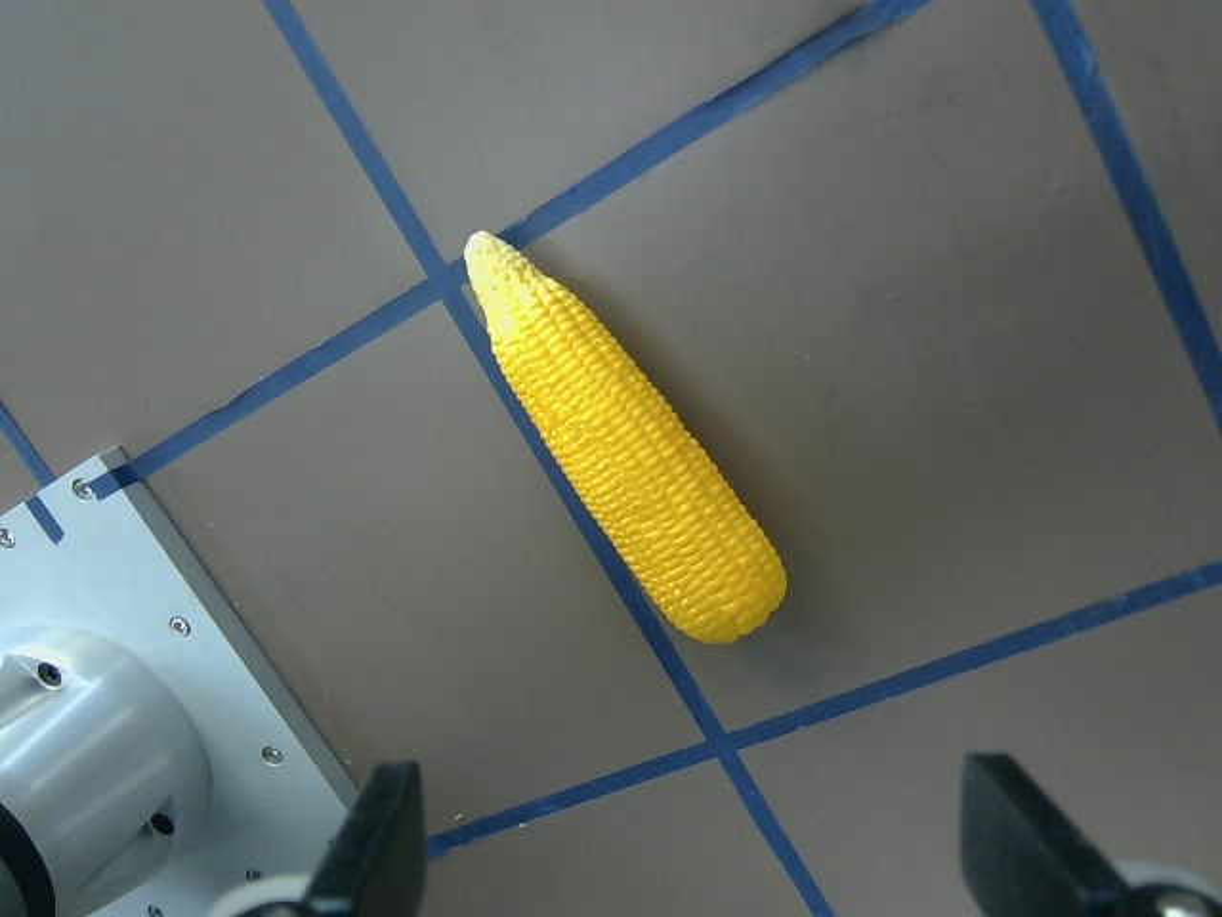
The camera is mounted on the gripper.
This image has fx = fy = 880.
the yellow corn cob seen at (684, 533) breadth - 4.6 centimeters
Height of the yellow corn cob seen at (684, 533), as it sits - 4.5 centimeters
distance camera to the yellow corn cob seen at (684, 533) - 32.7 centimeters
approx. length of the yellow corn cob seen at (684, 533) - 18.1 centimeters
